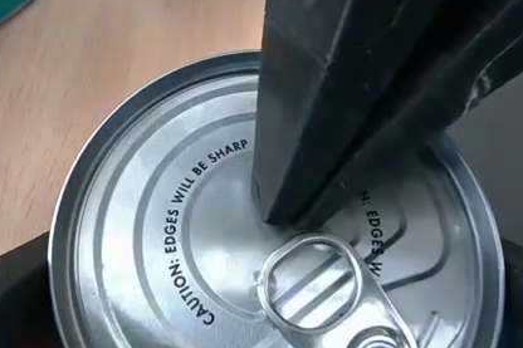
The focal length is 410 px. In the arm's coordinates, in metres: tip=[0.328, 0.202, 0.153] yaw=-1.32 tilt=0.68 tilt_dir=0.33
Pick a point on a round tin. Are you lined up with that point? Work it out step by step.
Round tin: pixel (162, 241)
Going straight down, the gripper lands at: (263, 228)
Offset right in the picture ≈ -0.020 m
Offset up in the picture ≈ -0.008 m
Picture right, in the arm's axes = (cos(yaw), sin(yaw)) = (cos(-1.32), sin(-1.32)) = (0.248, -0.969)
Picture up, in the arm's axes = (-sin(yaw), cos(yaw)) = (0.969, 0.248)
Move = offset right × picture right + offset up × picture up = -0.020 × (0.248, -0.969) + (-0.008) × (0.969, 0.248) = (-0.013, 0.017) m
New position = tip + move = (0.328, 0.202) + (-0.013, 0.017) = (0.315, 0.219) m
Distance to move = √((-0.013)² + 0.017²) = 0.021 m
Lined up (within 0.02 m)? 0.021 ≥ 0.02, so no
